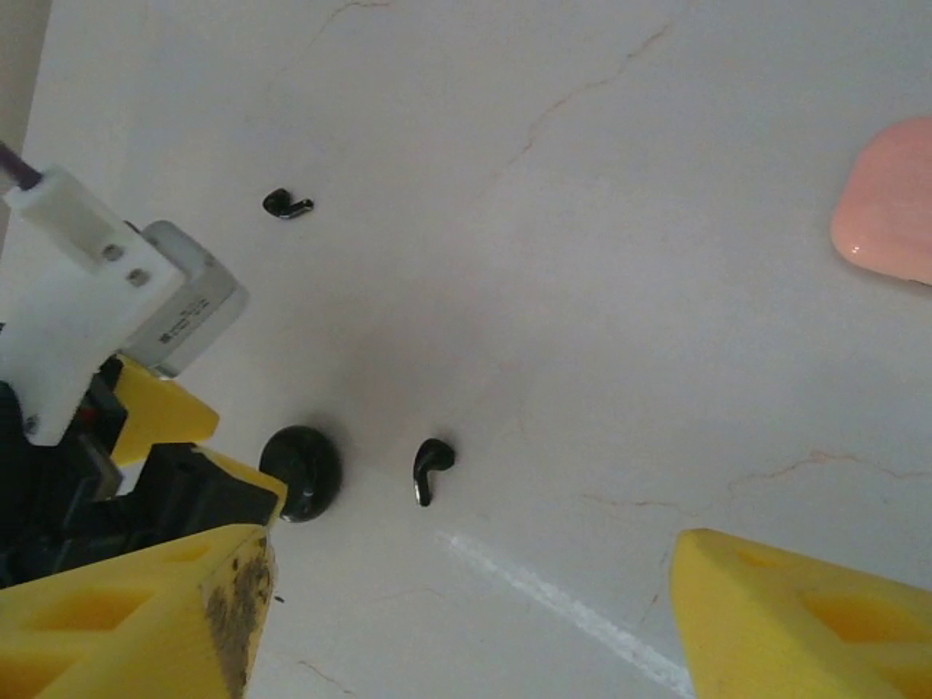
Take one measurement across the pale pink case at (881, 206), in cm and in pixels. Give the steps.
Actual size ≈ 4.1 cm
Edge pixels: (881, 133), (881, 273)
Apparent size = 273 - 133 = 140 px
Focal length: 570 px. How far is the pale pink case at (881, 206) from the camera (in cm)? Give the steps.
Depth = focal length * actual size / apparent size = 570 * 4.1 / 140 = 16.7 cm
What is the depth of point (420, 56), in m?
0.283
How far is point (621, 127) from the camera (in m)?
0.225
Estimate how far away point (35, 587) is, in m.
0.069
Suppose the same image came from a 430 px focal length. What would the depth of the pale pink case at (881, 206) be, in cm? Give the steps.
Depth = focal length * actual size / apparent size = 430 * 4.1 / 140 = 12.6 cm
